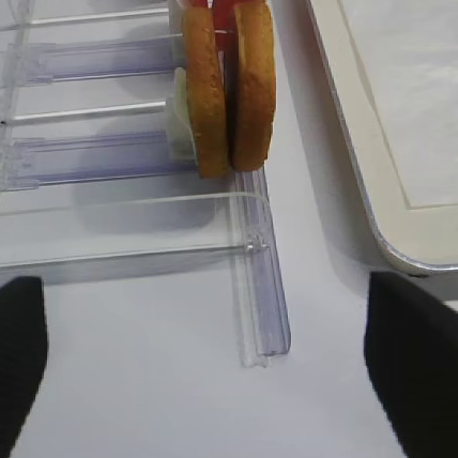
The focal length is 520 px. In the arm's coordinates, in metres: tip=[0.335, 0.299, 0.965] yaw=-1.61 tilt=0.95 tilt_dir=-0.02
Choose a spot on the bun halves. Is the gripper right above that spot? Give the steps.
Bun halves: at (255, 86)
Where the gripper would land: (212, 430)
Error right in the image ≈ 0.024 m
Error up in the image ≈ 0.142 m
Image right, in the arm's axes = (cos(yaw), sin(yaw)) = (cos(-1.61), sin(-1.61)) = (-0.039, -0.999)
Image up, in the arm's axes = (-sin(yaw), cos(yaw)) = (0.999, -0.039)
Move = error right × image right + error up × image up = 0.024 × (-0.039, -0.999) + 0.142 × (0.999, -0.039) = (0.141, -0.030) m
Goal = tip + move = (0.335, 0.299) + (0.141, -0.030) = (0.476, 0.269) m
Length of the move = √(0.141² + (-0.030)²) = 0.144 m
Lined up (within 0.02 m)? 0.144 ≥ 0.02, so no
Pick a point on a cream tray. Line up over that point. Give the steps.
Cream tray: at (361, 162)
Where the gripper would land: (212, 430)
Error right in the image ≈ 0.097 m
Error up in the image ≈ 0.153 m
Image right, in the arm's axes = (cos(yaw), sin(yaw)) = (cos(-1.61), sin(-1.61)) = (-0.039, -0.999)
Image up, in the arm's axes = (-sin(yaw), cos(yaw)) = (0.999, -0.039)
Move = error right × image right + error up × image up = 0.097 × (-0.039, -0.999) + 0.153 × (0.999, -0.039) = (0.149, -0.103) m
Goal = tip + move = (0.335, 0.299) + (0.149, -0.103) = (0.484, 0.196) m
Length of the move = √(0.149² + (-0.103)²) = 0.181 m
Lined up before moving (within 0.02 m)? 0.181 ≥ 0.02, so no
